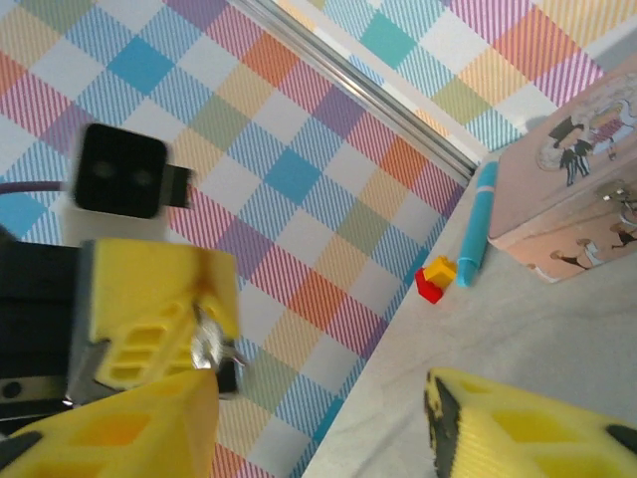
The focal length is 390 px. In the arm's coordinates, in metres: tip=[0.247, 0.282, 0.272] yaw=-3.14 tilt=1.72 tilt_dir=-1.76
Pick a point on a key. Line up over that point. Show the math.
Key: pixel (207, 345)
Spot straight below the gripper: below the image
Offset right in the image ≈ -0.035 m
Offset up in the image ≈ 0.045 m
Image right, in the arm's axes = (cos(yaw), sin(yaw)) = (cos(-3.14), sin(-3.14)) = (-1.000, -0.002)
Image up, in the arm's axes = (-sin(yaw), cos(yaw)) = (0.002, -1.000)
Move = offset right * image right + offset up * image up = -0.035 * (-1.000, -0.002) + 0.045 * (0.002, -1.000) = (0.035, -0.045) m
Target = tip + move = (0.247, 0.282) + (0.035, -0.045) = (0.282, 0.237) m
Distance to move = sqrt(0.035^2 + (-0.045)^2) = 0.057 m
Lined up before moving (within 0.02 m)? 0.057 >= 0.02, so no
